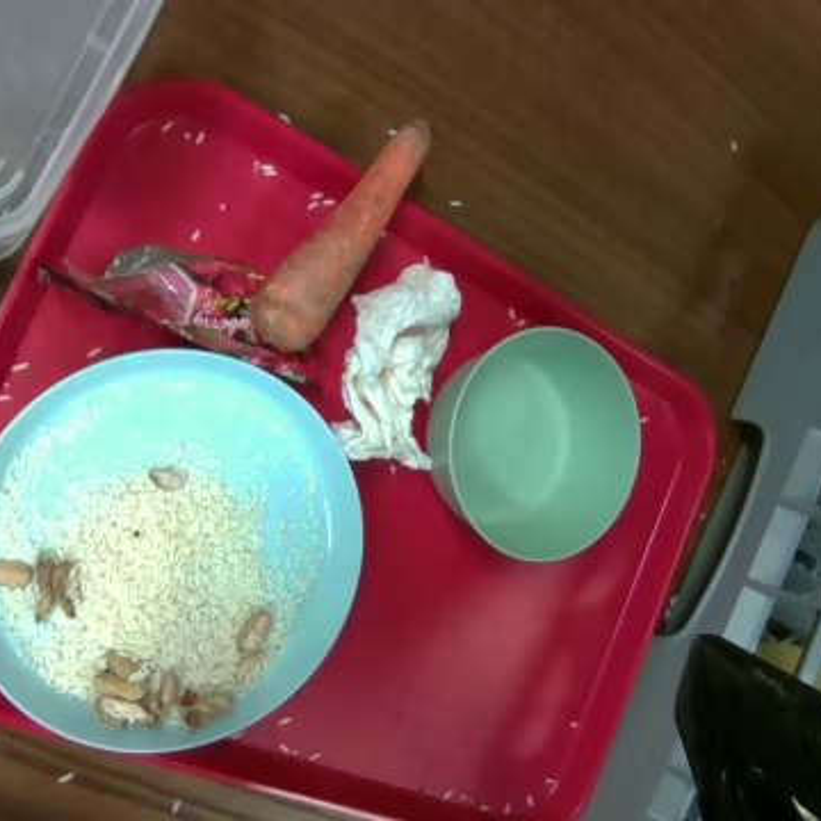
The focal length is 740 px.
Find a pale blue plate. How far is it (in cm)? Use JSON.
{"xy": [149, 400], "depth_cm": 34.1}
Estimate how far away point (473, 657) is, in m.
0.418
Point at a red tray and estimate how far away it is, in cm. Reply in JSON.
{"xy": [464, 698], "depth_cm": 41.7}
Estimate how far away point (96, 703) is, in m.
0.334
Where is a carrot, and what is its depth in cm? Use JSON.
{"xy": [295, 304], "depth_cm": 33.6}
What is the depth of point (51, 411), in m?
0.325
